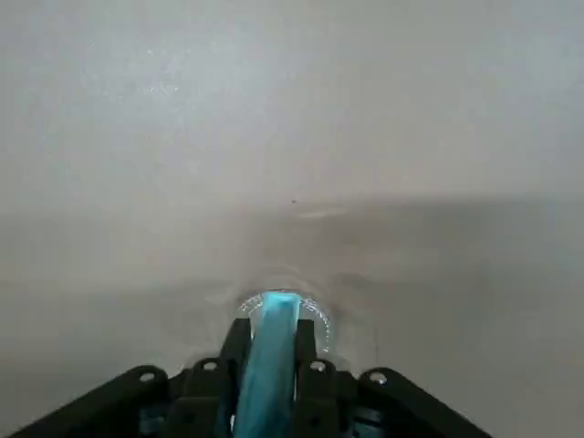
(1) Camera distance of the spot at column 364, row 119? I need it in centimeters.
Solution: 23.9 cm
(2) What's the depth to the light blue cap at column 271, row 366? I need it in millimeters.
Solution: 129 mm
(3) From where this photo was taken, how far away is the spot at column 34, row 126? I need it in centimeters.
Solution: 25.1 cm
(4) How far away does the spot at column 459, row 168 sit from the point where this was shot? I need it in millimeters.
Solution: 243 mm
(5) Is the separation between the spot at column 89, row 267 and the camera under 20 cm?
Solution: no
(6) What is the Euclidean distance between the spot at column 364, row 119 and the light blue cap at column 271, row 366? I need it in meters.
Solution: 0.174 m
